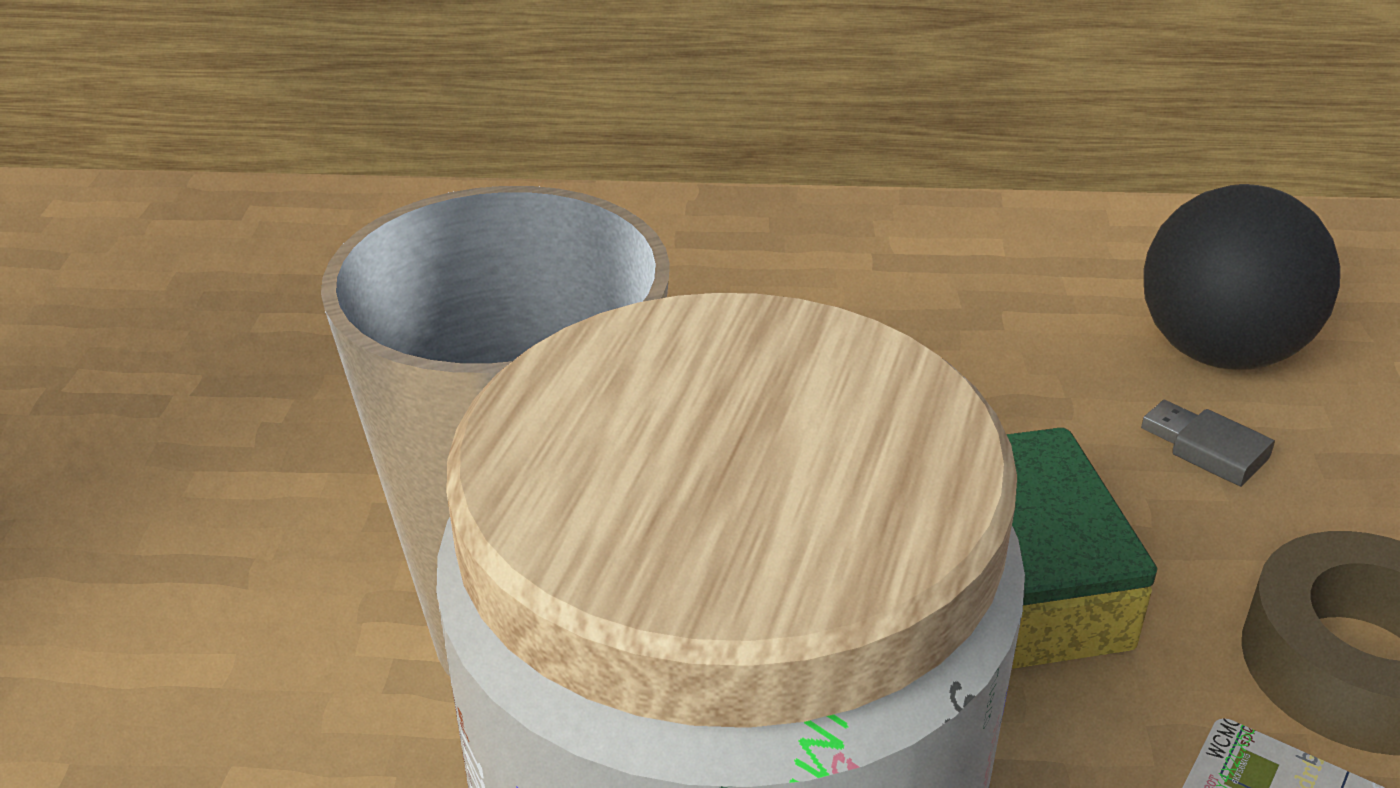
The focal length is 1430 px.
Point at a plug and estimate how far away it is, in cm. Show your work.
Location: (1210, 441)
Edges: (1149, 411), (1261, 465)
Span in pixels = sqrt((1261 - 1149)^2 + (465 - 411)^2) = 124 px
Real span ≈ 3.5 cm
Depth = focal length * real span / span in pixels = 1430 * 3.5 / 124 = 40.4 cm
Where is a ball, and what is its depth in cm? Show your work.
Location: (1241, 277)
Edges: (1241, 184), (1241, 369)
Span in pixels = 369 - 184 = 185 px
Real span ≈ 5.5 cm
Depth = focal length * real span / span in pixels = 1430 * 5.5 / 185 = 42.5 cm
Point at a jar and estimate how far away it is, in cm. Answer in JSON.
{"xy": [730, 556], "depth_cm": 17.8}
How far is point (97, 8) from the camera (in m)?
0.73
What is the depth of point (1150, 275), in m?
0.44
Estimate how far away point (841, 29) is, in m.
0.72
